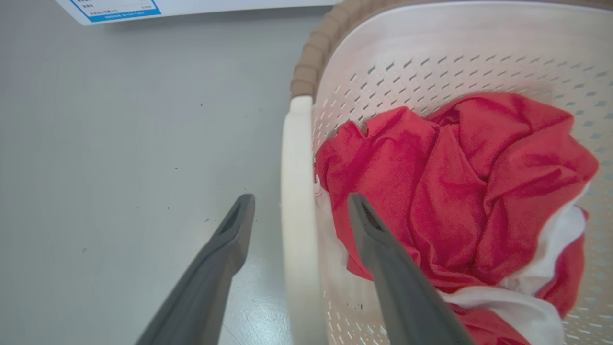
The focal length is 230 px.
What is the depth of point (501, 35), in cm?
13.3
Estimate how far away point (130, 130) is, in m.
0.233
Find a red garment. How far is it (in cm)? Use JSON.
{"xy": [465, 174], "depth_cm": 17.6}
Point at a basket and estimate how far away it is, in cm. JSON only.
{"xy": [396, 53], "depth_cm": 13.7}
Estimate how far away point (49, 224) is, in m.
0.215
